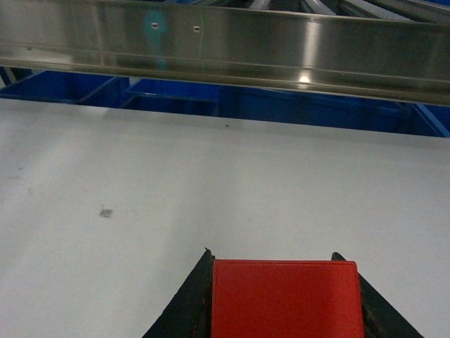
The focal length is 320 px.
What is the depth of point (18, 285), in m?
0.313
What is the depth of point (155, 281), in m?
0.323
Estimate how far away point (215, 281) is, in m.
0.074
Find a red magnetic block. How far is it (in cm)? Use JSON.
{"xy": [286, 315], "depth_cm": 6.9}
